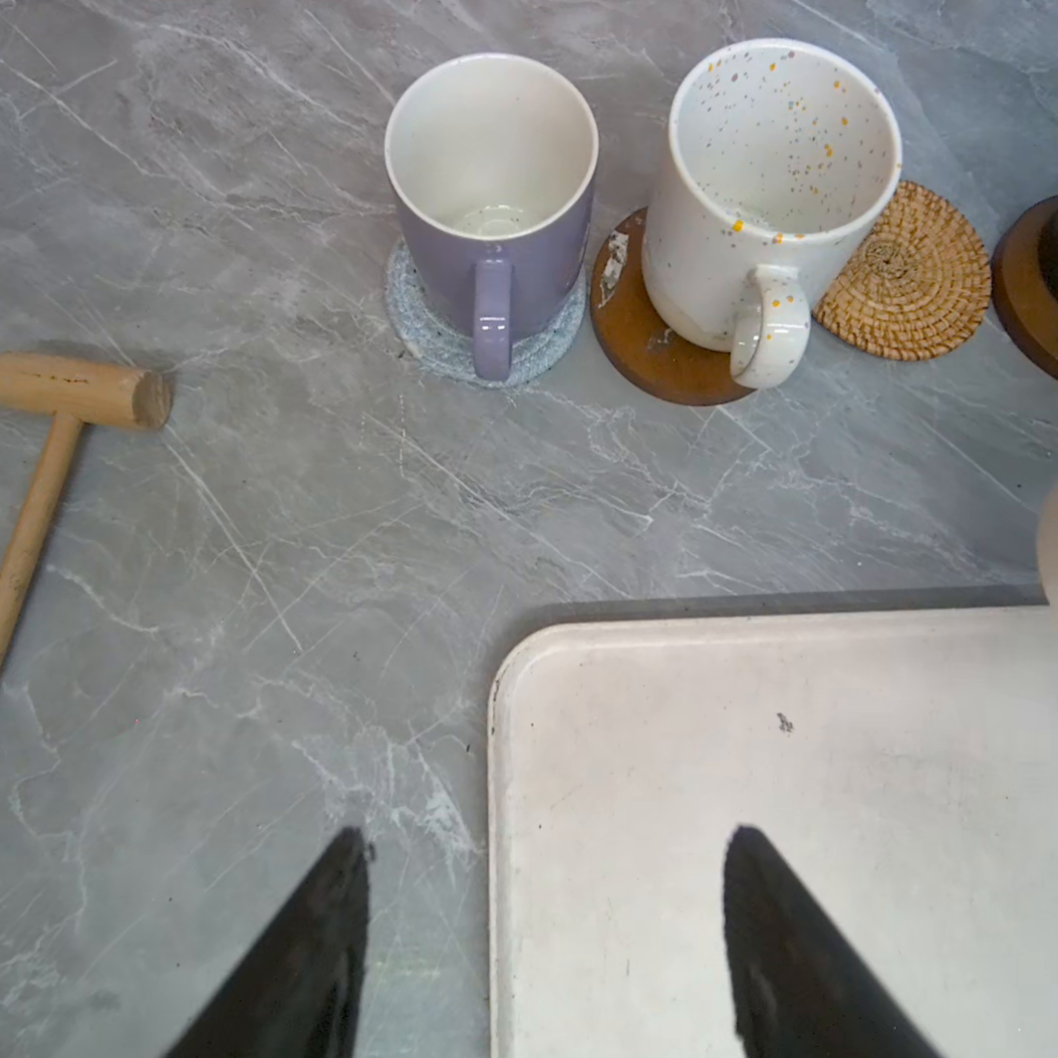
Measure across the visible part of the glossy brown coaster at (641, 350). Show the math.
Physical size ≈ 9.6 cm
Opposite edges: (602, 244), (698, 407)
Apparent size = √((698 − 602)² + (407 − 244)²) = 189 px
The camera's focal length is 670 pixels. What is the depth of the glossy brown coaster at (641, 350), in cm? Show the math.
Distance = focal length × physical size / apparent size = 670 × 9.6 / 189 = 34.0 cm
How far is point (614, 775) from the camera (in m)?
0.284
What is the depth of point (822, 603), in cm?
31.0
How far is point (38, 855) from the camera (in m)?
0.274
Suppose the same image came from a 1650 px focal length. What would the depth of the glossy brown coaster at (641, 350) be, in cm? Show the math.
Distance = focal length × physical size / apparent size = 1650 × 9.6 / 189 = 83.8 cm
